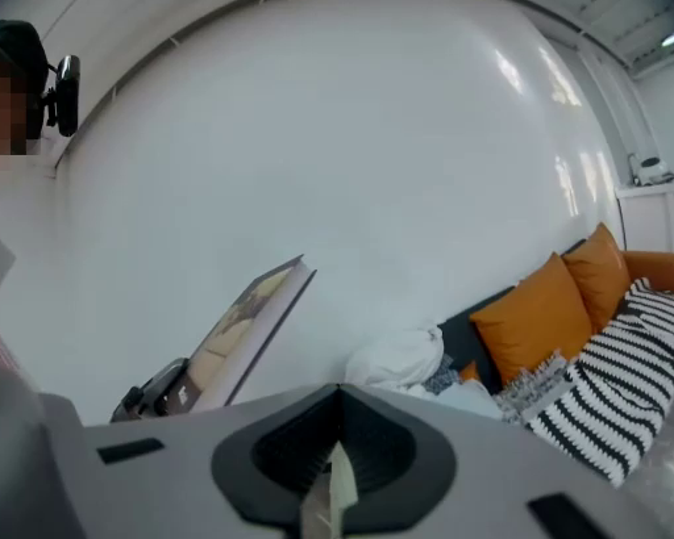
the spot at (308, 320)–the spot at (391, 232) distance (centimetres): 43
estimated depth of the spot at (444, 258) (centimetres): 67
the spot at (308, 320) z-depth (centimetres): 69
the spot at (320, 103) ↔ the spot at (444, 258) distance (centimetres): 75
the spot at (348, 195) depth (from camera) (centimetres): 67
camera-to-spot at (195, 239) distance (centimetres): 70
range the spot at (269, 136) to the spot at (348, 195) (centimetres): 39
